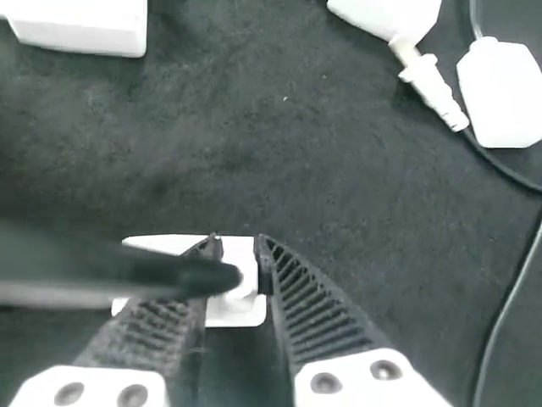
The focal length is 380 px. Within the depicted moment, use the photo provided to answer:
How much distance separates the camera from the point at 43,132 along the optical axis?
0.484 ft

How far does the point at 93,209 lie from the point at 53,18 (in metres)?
0.07

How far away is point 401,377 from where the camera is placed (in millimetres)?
76

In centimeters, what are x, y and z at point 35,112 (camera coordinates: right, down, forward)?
(-8.9, -3.3, 14.9)

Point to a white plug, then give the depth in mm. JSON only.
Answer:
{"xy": [237, 313], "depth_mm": 127}

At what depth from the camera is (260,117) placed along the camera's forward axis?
6.60 inches

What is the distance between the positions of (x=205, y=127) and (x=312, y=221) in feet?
0.20

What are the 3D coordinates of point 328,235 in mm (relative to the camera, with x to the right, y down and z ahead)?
(26, 16, 159)

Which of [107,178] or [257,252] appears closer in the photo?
[257,252]

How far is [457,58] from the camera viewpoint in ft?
0.66

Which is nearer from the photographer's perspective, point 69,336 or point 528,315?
point 69,336

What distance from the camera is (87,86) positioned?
156 mm

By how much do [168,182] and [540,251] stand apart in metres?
0.17

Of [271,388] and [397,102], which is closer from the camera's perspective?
[271,388]

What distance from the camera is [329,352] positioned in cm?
8.4

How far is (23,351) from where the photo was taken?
127mm

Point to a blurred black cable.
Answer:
(85, 273)

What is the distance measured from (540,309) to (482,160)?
7.2cm

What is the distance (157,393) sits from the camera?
7.1 cm
